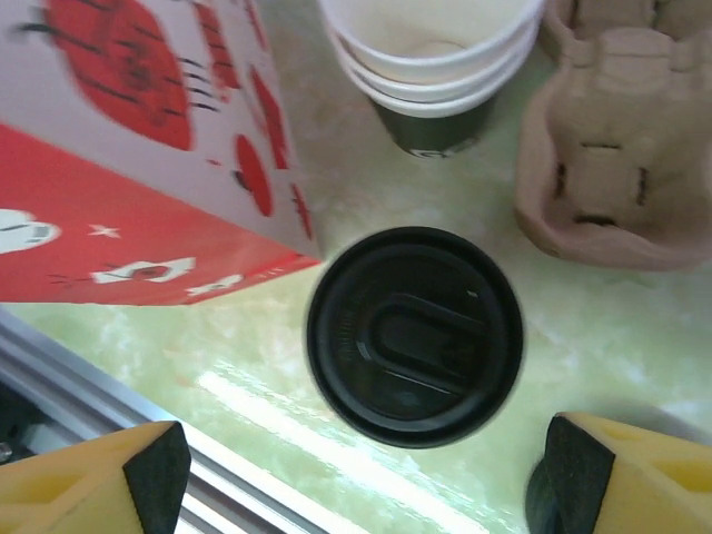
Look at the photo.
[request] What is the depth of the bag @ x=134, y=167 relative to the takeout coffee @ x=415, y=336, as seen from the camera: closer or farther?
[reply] closer
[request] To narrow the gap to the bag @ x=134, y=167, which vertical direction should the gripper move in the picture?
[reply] up
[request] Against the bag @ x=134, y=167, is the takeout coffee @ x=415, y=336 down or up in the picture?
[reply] down
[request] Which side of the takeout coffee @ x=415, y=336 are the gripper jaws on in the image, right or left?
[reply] left
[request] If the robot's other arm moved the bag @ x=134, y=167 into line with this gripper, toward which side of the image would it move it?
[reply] right
